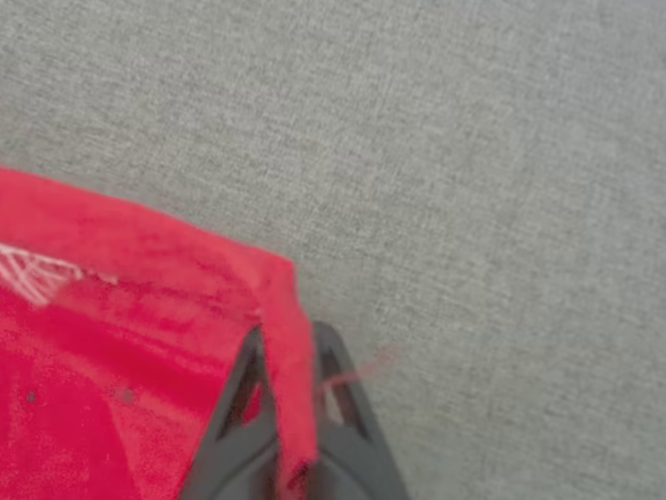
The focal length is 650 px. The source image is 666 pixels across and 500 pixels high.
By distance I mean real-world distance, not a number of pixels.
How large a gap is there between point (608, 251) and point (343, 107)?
0.286 ft

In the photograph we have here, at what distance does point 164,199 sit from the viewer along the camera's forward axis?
0.177m

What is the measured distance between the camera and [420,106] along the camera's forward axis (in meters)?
0.201

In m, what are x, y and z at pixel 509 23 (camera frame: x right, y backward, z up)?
(0.057, -0.220, 0.073)

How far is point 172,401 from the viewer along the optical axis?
0.153 meters

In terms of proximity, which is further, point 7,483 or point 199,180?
point 199,180

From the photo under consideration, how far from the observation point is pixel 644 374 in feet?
0.583

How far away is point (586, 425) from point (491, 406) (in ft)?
0.084

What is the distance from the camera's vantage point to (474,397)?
0.552ft

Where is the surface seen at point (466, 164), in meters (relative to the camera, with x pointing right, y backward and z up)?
(0.038, -0.195, 0.025)

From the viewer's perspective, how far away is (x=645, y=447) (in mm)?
170

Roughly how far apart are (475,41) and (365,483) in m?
0.175

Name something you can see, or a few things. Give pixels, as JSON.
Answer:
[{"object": "small white logo", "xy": [33, 271]}]

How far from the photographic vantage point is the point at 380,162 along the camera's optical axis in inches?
7.50

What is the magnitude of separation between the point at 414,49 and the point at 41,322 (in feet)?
0.452

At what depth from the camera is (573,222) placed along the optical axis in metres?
0.192

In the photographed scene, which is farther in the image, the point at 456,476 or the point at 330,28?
the point at 330,28

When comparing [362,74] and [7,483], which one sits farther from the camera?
[362,74]
